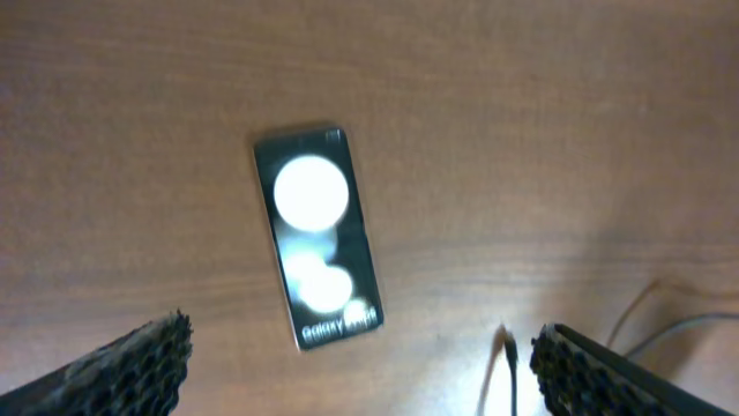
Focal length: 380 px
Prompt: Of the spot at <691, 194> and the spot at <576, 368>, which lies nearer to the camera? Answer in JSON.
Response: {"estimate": "spot at <576, 368>"}

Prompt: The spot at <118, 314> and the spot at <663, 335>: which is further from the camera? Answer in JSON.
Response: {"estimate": "spot at <663, 335>"}

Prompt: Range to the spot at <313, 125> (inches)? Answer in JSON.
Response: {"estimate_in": 11.6}

